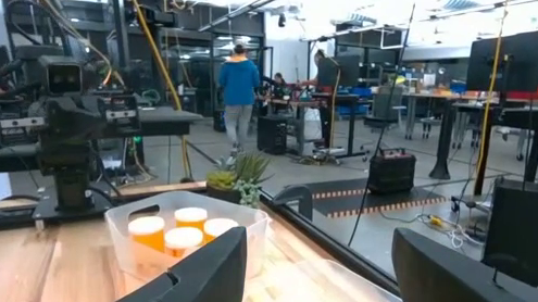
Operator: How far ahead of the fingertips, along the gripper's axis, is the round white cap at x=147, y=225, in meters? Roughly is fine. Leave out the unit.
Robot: 0.33
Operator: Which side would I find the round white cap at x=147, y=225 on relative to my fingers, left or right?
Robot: left
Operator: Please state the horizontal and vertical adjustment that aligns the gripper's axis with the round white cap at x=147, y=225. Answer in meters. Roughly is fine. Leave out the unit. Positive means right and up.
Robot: -0.21, -0.17
